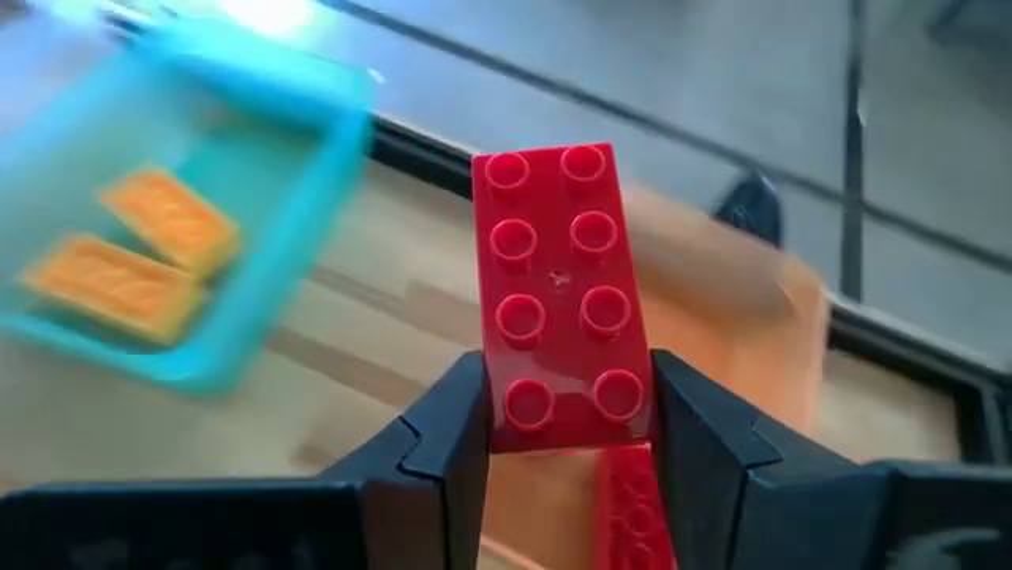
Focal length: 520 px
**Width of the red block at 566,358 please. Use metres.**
0.030 m

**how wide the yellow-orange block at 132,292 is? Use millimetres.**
35 mm

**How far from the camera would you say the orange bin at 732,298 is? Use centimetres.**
29.6 cm

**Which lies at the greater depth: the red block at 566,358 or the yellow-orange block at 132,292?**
the yellow-orange block

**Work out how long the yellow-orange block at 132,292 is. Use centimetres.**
7.0 cm

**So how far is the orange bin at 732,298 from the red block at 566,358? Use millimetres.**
231 mm

